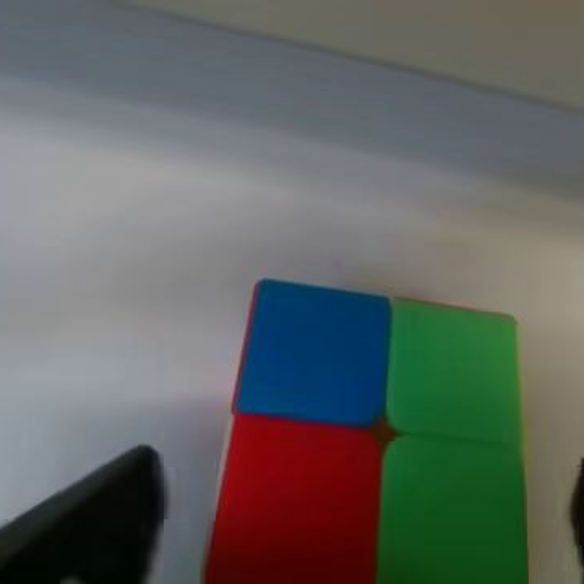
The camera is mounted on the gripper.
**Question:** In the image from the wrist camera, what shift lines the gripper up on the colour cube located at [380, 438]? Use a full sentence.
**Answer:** To point right at the colour cube located at [380, 438], I need to shift 0.2 cm to the right and 1.0 cm up.

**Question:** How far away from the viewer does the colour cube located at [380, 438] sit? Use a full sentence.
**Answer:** From where the picture was taken, the colour cube located at [380, 438] is about 9.0 cm away.

